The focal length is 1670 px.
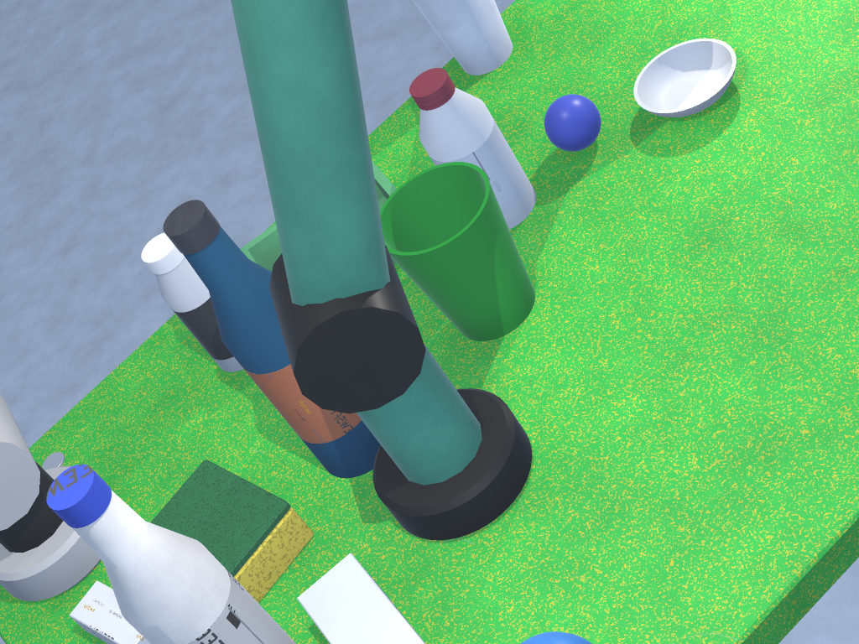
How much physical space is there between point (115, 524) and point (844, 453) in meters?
0.42

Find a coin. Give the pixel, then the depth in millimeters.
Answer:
(54, 460), 1308 millimeters

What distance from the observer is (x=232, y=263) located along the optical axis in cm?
103.3

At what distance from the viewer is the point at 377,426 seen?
1021mm

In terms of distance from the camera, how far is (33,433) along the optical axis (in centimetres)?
276.3

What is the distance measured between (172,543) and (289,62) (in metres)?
0.28

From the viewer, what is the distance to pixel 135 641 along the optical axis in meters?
1.10

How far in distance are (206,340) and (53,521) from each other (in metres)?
0.18

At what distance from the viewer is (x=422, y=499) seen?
1051 mm

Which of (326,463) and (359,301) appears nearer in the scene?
(359,301)

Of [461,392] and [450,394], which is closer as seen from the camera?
[450,394]

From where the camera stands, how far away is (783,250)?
43.39 inches

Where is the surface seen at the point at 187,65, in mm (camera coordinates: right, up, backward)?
(-486, 515, -3357)

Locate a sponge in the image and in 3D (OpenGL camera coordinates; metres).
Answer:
(237, 526), at (-0.127, -0.135, -1.106)

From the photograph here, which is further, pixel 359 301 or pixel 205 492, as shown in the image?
pixel 205 492

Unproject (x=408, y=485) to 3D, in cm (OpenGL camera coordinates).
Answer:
(-1.4, -10.4, -106.5)

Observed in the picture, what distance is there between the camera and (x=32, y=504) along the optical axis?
1159 mm

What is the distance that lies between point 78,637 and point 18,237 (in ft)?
7.06

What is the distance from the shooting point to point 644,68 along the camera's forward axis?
1.26 meters
